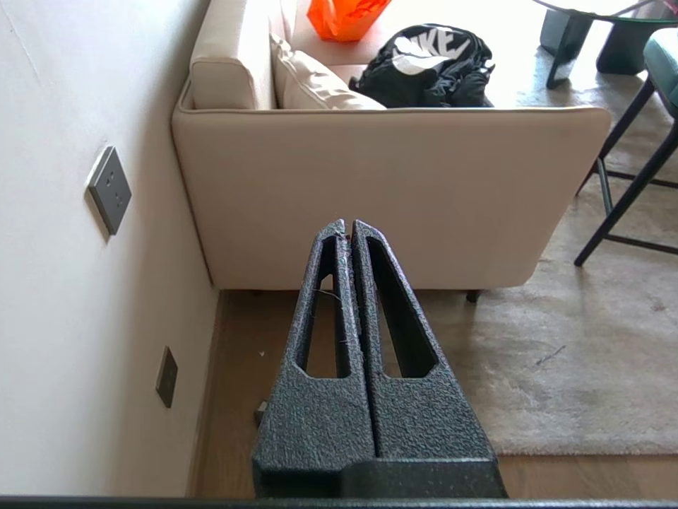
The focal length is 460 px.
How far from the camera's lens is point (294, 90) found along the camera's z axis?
104.8 cm

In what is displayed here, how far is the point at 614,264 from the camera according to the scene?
4.985ft

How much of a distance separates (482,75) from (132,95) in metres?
1.002

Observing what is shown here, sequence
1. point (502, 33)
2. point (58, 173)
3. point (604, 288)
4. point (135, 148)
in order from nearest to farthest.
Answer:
1. point (58, 173)
2. point (135, 148)
3. point (604, 288)
4. point (502, 33)

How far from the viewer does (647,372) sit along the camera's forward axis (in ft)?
4.158

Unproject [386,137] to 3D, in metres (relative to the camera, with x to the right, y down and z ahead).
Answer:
(0.088, -0.219, 0.882)

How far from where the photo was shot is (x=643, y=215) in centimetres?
167.9

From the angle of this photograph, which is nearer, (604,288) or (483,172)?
(483,172)

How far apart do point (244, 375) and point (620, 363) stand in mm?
1014

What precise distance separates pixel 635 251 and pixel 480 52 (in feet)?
2.690

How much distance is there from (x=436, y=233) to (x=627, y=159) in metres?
1.273

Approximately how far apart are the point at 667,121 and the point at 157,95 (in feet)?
7.141

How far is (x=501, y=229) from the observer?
1.085 m

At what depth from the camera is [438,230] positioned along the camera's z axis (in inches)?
42.38

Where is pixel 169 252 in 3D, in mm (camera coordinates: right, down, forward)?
(-315, -2, 837)

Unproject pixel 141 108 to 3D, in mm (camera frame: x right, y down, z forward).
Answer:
(-306, -225, 695)

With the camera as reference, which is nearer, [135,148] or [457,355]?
[135,148]

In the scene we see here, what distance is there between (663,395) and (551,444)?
351mm

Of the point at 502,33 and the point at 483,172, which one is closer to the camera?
the point at 483,172

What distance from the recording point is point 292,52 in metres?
1.119

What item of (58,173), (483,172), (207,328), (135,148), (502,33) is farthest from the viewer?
(502,33)

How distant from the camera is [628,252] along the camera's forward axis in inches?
61.39

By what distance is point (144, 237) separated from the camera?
27.97 inches
